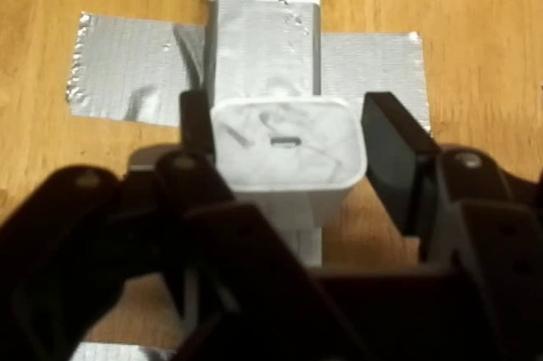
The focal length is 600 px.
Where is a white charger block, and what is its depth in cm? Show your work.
Pixel: (287, 138)
Endpoints: (287, 97), (292, 229)
Span in the image = √((292 - 287)² + (229 - 97)²) = 132 px
Actual span ≈ 3.9 cm
Distance from the camera = focal length · actual span / span in the image = 600 · 3.9 / 132 = 17.7 cm
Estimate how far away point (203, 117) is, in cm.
14.6
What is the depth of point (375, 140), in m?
0.16
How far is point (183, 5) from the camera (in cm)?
27.1
